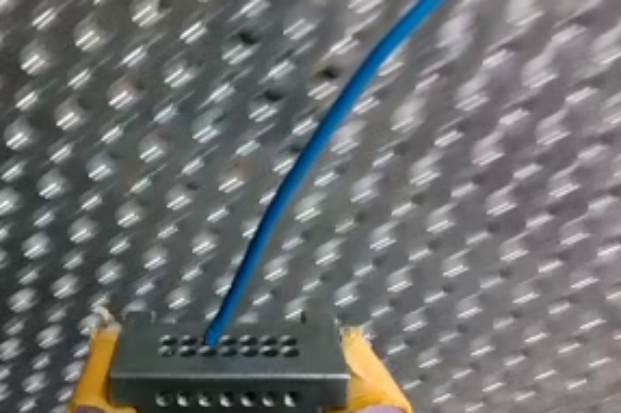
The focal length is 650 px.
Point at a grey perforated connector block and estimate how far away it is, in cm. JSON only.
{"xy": [269, 377], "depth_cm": 10.8}
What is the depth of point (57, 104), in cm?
21.2
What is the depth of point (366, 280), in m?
0.239
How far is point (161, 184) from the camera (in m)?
0.224
